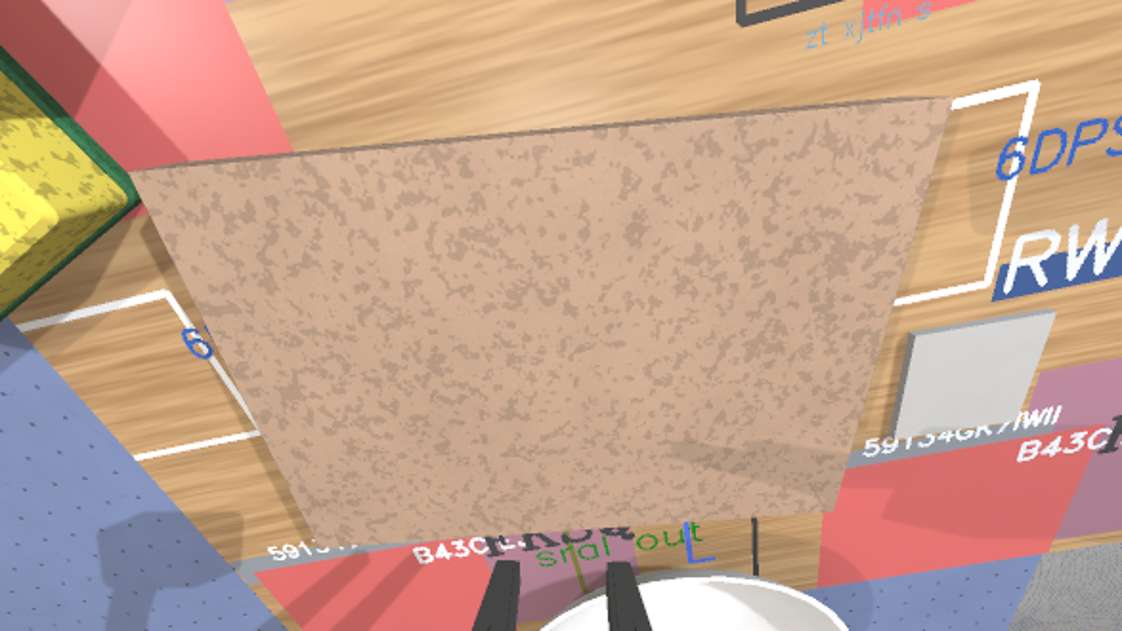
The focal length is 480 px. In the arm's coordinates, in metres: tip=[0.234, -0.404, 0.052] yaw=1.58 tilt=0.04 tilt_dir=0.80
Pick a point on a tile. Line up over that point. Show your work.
Tile: pixel (968, 373)
Where the gripper would land: (560, 415)
Offset right in the image ~ 0.151 m
Offset up in the image ~ 0.006 m
Image right, in the arm's axes = (cos(yaw), sin(yaw)) = (cos(1.58), sin(1.58)) = (-0.009, 1.000)
Image up, in the arm's axes = (-sin(yaw), cos(yaw)) = (-1.000, -0.009)
Move = offset right * image right + offset up * image up = 0.151 * (-0.009, 1.000) + 0.006 * (-1.000, -0.009) = (-0.007, 0.151) m
Goal = tip + move = (0.234, -0.404) + (-0.007, 0.151) = (0.227, -0.253) m
Length of the move = sqrt((-0.007)**2 + 0.151**2) = 0.151 m
Already lined up (within 0.02 m)? 0.151 >= 0.02, so no
